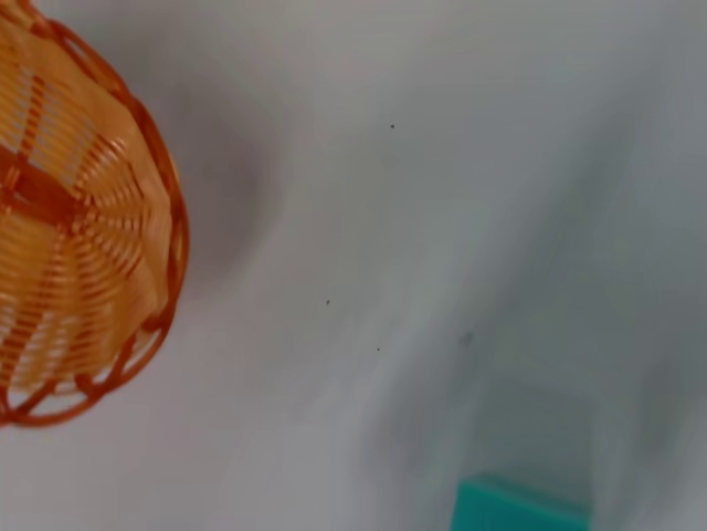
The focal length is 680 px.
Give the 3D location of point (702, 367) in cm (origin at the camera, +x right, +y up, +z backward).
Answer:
(10.0, -3.0, -18.9)

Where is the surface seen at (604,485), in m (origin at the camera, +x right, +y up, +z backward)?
(0.076, -0.064, -0.195)

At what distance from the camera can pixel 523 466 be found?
0.199m

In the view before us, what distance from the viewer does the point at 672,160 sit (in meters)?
0.188

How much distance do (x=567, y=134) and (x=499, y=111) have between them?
0.020 meters

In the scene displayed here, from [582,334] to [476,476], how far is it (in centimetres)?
5.1

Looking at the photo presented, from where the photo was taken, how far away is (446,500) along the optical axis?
202mm

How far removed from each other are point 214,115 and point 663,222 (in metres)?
0.132

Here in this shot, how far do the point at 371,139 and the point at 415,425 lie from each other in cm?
8.5

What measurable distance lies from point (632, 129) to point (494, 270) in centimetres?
5.3

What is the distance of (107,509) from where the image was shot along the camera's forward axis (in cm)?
21.6

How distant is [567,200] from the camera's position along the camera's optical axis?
19.4 centimetres

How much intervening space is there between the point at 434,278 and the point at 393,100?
54mm

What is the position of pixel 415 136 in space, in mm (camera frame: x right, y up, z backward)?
(24, 36, -201)

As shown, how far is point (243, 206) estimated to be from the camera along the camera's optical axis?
209 mm

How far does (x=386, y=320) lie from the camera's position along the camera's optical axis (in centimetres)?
20.2

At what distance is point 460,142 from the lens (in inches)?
7.82

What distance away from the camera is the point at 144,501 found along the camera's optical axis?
0.214 m
